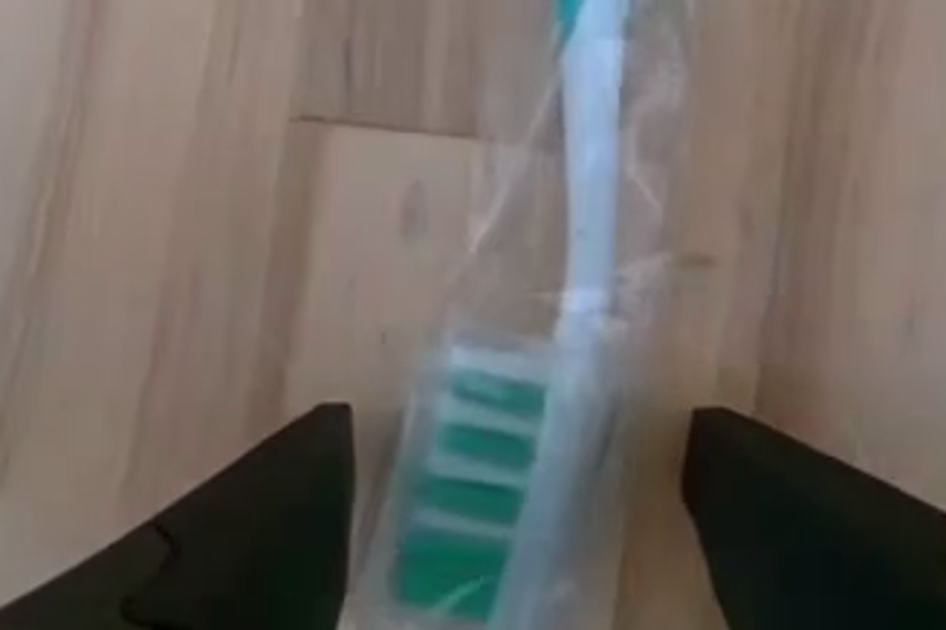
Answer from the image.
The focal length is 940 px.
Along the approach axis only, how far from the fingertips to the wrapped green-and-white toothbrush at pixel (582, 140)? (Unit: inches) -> 0.3 inches.
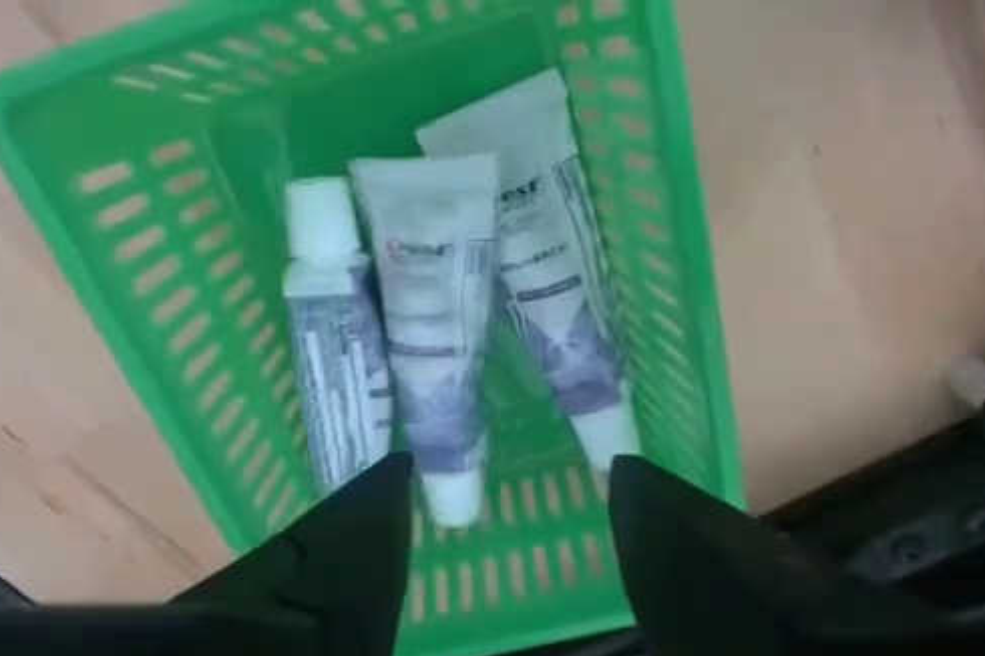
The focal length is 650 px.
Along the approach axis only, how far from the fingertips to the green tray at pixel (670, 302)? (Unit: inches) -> 1.3 inches.
